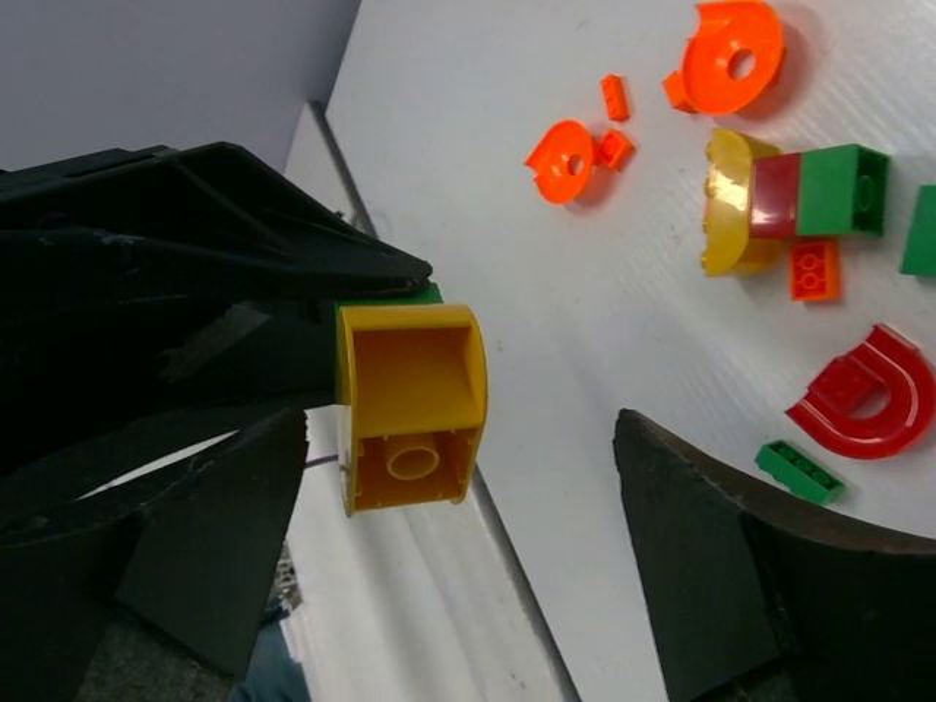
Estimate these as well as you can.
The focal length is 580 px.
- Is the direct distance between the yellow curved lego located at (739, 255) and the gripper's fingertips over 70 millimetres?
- yes
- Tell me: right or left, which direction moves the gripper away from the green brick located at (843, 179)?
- left
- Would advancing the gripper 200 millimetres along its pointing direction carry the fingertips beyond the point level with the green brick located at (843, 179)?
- yes
